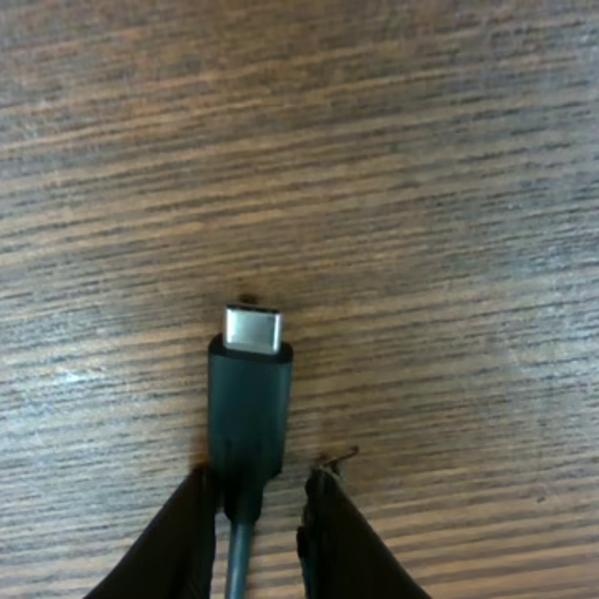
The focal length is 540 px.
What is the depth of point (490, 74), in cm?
6.5
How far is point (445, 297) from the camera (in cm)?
7.9
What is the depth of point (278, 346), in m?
0.080
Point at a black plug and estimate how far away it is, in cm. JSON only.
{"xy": [250, 356], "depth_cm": 7.9}
